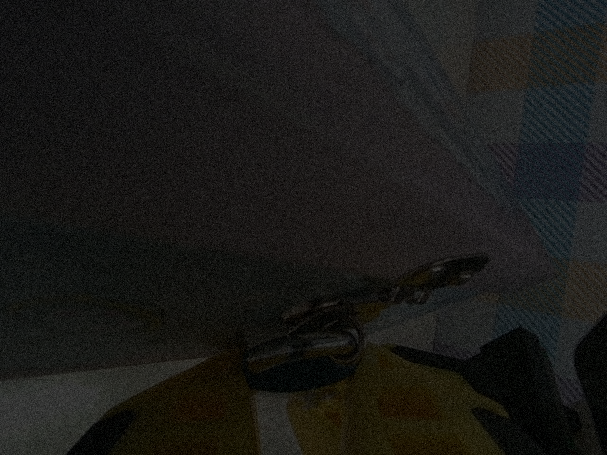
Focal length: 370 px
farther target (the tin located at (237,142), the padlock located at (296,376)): the padlock
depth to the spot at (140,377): 16.6 centimeters
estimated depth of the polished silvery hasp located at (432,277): 7.5 centimeters
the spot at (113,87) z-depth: 3.0 centimeters
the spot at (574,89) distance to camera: 55.9 centimeters
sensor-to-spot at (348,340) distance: 7.3 centimeters
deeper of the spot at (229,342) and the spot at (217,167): the spot at (229,342)
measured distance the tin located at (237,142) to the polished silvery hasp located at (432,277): 5.4 centimeters
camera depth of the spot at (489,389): 13.5 centimeters
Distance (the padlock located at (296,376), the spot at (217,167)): 5.1 centimeters
